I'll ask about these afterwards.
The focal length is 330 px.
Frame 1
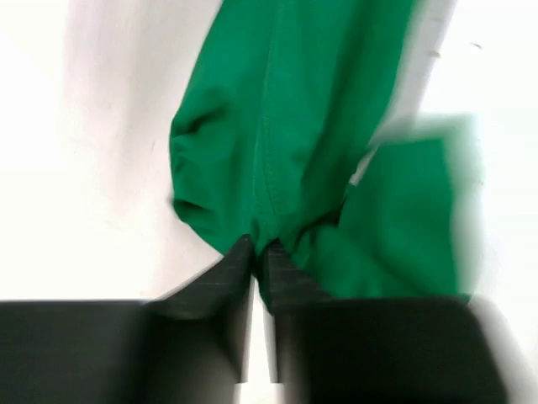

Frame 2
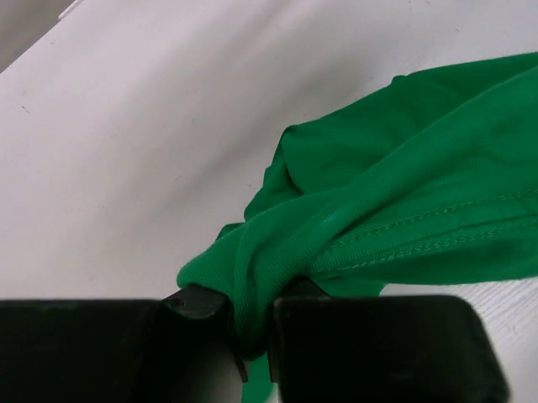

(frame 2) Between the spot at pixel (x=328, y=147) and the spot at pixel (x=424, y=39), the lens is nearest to the spot at pixel (x=328, y=147).
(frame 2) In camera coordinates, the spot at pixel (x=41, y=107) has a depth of 40.7 cm.
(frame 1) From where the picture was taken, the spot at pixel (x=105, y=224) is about 34.4 cm away.
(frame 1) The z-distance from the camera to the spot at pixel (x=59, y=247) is 36.5 cm.
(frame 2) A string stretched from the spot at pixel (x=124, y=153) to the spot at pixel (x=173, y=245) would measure 12.5 cm.
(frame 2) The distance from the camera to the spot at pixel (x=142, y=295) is 35.7 cm.
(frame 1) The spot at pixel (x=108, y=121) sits 33.2 cm from the camera.
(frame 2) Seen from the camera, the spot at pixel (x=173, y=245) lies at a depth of 35.9 cm.
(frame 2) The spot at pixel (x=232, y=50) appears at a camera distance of 37.9 cm.
